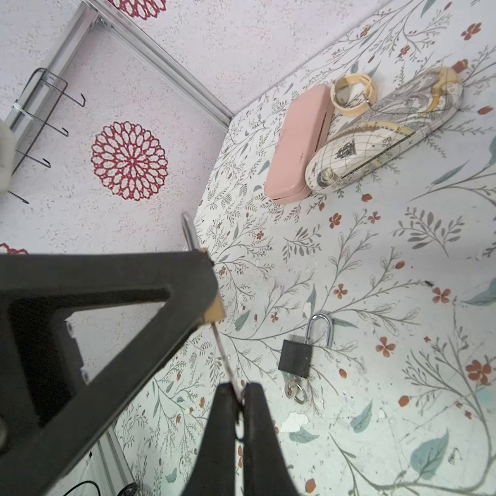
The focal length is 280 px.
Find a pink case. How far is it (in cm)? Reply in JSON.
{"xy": [307, 121], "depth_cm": 38.1}
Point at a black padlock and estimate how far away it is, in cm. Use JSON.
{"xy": [296, 352], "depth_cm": 26.8}
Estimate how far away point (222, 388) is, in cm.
8.9
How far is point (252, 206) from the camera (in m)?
0.46
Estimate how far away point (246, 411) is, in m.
0.08
